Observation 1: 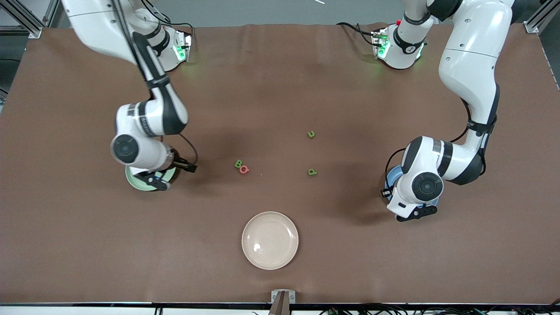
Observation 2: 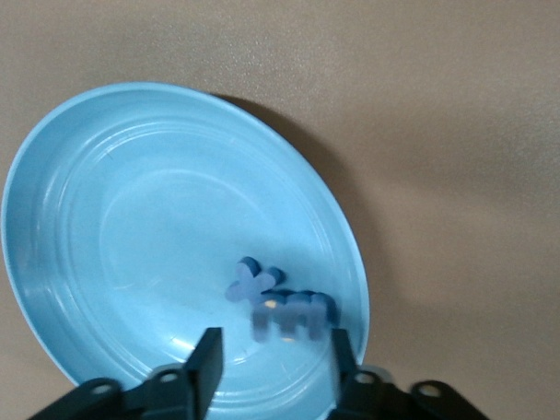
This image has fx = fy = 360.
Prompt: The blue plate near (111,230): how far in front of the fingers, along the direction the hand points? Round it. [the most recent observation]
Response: 4 cm.

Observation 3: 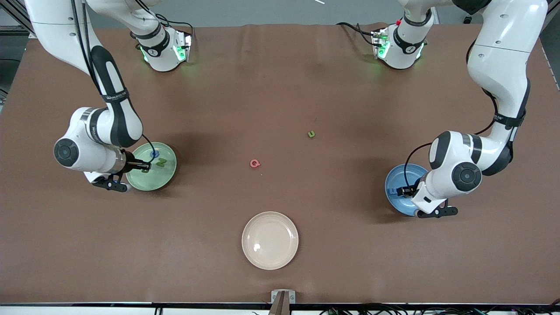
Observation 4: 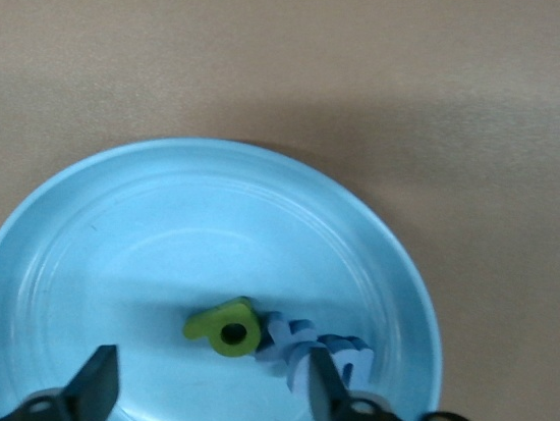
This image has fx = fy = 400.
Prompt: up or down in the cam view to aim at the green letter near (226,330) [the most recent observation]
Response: Up.

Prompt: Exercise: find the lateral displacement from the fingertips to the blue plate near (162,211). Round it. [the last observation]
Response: Left by 2 cm.

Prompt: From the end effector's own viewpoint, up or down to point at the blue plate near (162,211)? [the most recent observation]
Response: Up.

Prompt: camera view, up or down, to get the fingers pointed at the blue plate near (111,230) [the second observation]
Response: Up.

